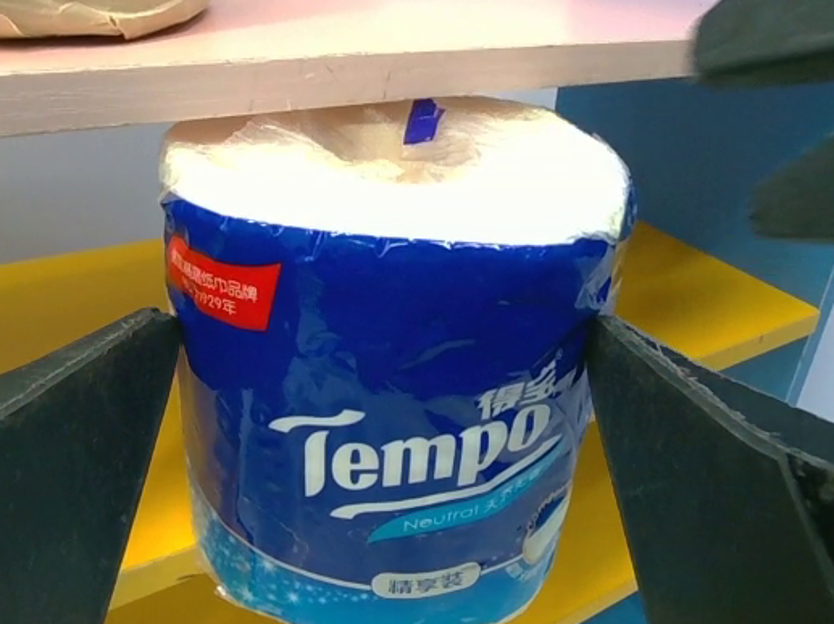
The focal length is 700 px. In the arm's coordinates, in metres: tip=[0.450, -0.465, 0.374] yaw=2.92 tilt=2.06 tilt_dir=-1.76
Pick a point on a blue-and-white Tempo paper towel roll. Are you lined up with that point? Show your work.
Blue-and-white Tempo paper towel roll: pixel (397, 234)
Going straight down, the gripper lands at: (376, 327)
Error right in the image ~ 0.002 m
Error up in the image ~ -0.023 m (measured in the arm's xy plane; from this camera angle, the point appears above the landing spot)
Image right, in the arm's axes = (cos(yaw), sin(yaw)) = (cos(2.92), sin(2.92)) = (-0.976, 0.220)
Image up, in the arm's axes = (-sin(yaw), cos(yaw)) = (-0.220, -0.976)
Move = error right * image right + error up * image up = 0.002 * (-0.976, 0.220) + (-0.023) * (-0.220, -0.976) = (0.003, 0.023) m
Goal = tip + move = (0.450, -0.465) + (0.003, 0.023) = (0.453, -0.442) m
Length of the move = sqrt(0.003**2 + 0.023**2) = 0.023 m
Lined up (within 0.02 m)? 0.023 >= 0.02, so no
